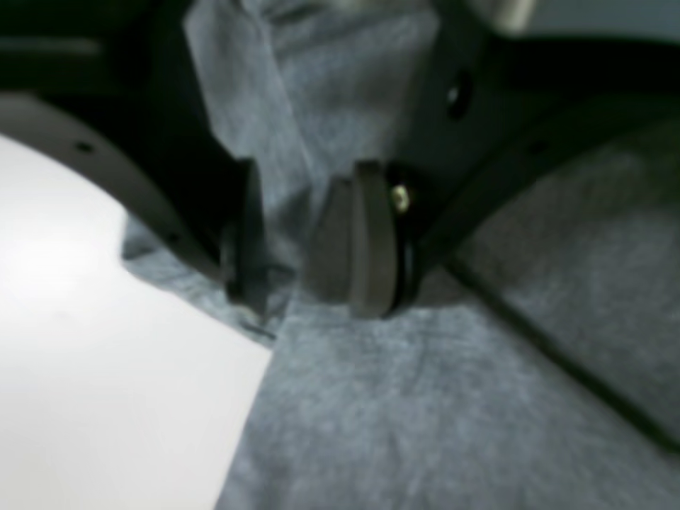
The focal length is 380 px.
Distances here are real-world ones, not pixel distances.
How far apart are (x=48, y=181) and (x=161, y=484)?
135mm

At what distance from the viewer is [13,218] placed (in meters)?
0.152

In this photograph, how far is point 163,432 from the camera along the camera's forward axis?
0.505 feet

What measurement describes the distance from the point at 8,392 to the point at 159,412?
0.063m

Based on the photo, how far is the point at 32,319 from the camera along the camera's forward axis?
15.1 cm

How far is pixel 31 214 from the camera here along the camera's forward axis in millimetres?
152

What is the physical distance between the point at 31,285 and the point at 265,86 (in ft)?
0.415

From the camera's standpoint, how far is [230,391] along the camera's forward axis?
0.514 feet

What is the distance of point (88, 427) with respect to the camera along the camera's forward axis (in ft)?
0.497

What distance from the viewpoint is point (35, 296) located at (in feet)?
0.495

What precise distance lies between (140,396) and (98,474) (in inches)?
1.41

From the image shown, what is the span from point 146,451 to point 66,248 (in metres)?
0.091

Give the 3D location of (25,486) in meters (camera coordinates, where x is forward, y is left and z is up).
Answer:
(0.149, 0.130, -0.096)

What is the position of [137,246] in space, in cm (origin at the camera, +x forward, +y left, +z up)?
(15.2, 8.4, 0.4)

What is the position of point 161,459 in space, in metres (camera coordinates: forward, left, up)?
(0.154, 0.074, -0.084)

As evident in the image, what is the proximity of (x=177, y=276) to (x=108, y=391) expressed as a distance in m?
0.056

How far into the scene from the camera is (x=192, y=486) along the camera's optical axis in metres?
0.155

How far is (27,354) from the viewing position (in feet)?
0.492
